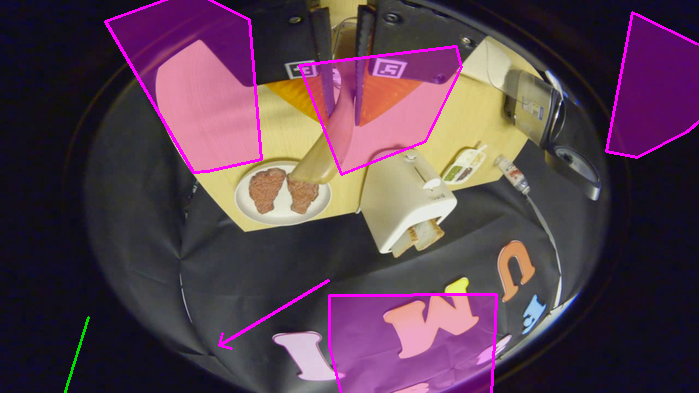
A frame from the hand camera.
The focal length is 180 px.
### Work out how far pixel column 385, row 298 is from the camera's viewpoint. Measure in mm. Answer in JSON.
{"value_mm": 480}

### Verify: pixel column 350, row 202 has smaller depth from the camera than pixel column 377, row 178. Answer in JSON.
{"value": false}

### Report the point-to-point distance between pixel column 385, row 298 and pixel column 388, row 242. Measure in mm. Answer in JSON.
{"value_mm": 314}

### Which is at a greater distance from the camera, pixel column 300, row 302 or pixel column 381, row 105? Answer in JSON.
{"value": "pixel column 300, row 302"}

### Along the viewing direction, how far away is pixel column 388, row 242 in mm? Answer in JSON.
{"value_mm": 347}

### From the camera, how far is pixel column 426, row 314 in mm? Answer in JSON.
{"value_mm": 435}

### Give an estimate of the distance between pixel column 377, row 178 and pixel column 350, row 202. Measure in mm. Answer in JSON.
{"value_mm": 162}

